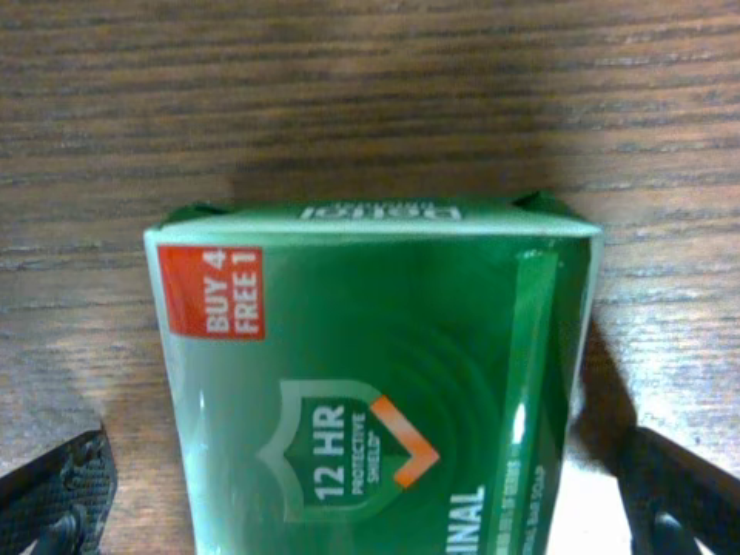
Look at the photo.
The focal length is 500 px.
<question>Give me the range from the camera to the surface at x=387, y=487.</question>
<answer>~6.7 cm</answer>
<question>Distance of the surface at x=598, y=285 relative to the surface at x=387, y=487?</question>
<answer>~5.2 cm</answer>
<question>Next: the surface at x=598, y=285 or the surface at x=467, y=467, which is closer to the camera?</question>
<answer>the surface at x=467, y=467</answer>
